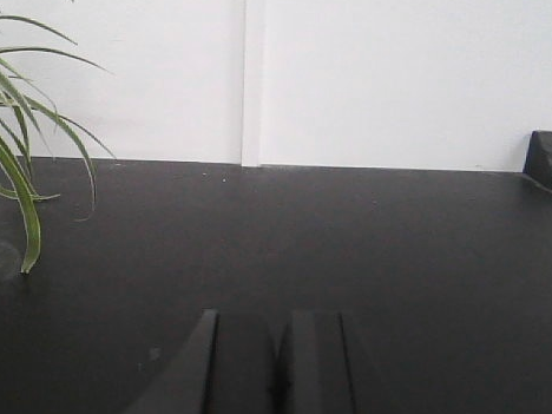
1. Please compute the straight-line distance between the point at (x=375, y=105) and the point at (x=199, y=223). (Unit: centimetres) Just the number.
35.5
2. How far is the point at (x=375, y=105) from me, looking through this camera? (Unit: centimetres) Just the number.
85.9
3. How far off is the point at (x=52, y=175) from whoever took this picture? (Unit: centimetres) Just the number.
77.5
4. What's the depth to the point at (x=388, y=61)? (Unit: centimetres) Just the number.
83.8
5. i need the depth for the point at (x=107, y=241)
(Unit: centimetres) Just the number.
59.7
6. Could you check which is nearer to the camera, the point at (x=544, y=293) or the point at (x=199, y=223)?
point at (x=544, y=293)
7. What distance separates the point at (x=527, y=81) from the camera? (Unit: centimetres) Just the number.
86.1
